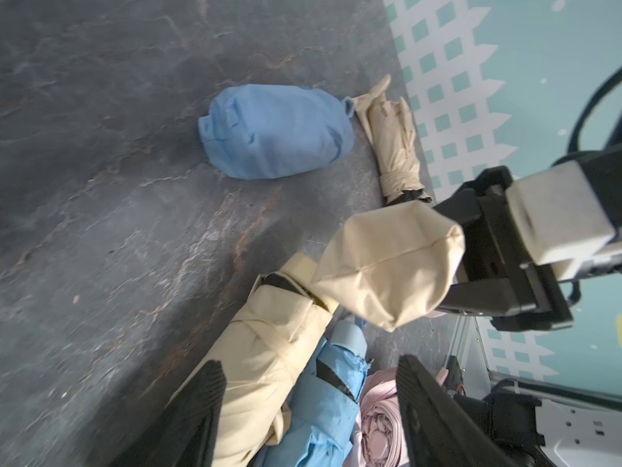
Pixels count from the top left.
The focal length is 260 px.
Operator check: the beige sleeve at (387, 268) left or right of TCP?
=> Right
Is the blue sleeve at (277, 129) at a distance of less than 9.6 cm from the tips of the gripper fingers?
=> Nope
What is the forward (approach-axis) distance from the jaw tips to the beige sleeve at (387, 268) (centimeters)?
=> Roughly 3.8 cm
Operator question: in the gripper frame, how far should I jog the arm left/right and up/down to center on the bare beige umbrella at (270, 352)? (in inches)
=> Left 0.9 in / down 1.9 in
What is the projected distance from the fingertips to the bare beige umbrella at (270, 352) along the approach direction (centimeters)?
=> Roughly 4.9 cm
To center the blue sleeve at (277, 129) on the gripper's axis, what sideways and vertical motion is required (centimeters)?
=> Left 2.2 cm / up 6.1 cm
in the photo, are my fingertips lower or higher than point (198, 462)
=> Higher
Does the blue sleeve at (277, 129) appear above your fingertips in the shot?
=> Yep
